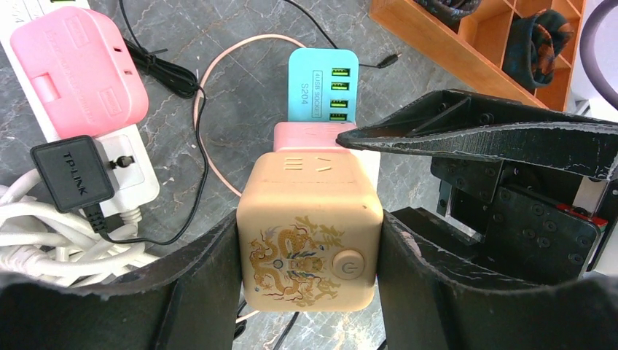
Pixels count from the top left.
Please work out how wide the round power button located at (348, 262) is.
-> 1.2 cm.
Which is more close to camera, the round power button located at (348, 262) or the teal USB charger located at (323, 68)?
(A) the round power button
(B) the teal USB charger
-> A
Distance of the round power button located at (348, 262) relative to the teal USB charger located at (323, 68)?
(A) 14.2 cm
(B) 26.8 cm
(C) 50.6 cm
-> A
